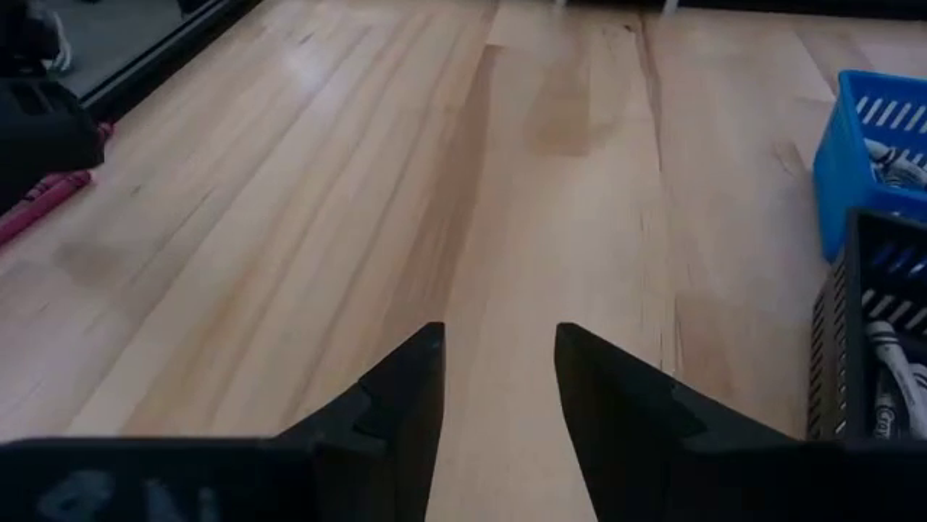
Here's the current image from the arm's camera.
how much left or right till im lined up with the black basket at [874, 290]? right: 0.173 meters
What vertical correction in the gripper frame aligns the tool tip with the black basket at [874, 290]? down: 0.026 meters
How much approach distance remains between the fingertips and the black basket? 0.096 meters
